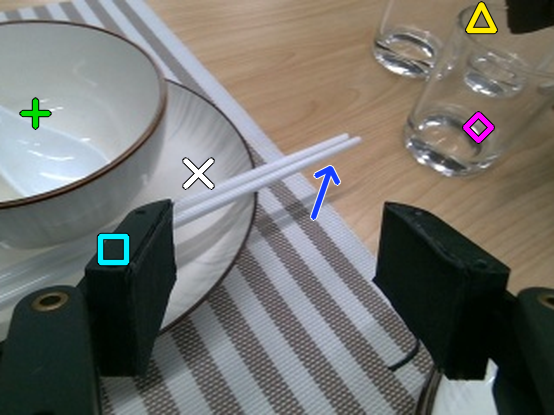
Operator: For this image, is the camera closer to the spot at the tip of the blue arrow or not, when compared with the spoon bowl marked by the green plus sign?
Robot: no
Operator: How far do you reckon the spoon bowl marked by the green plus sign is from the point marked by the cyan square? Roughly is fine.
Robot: Straight line: 15 cm.
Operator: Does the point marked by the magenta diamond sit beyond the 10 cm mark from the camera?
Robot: yes
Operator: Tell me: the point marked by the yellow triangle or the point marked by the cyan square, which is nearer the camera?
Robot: The point marked by the cyan square is nearer the lens.
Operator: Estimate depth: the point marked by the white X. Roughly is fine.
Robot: Looks like 22 cm.
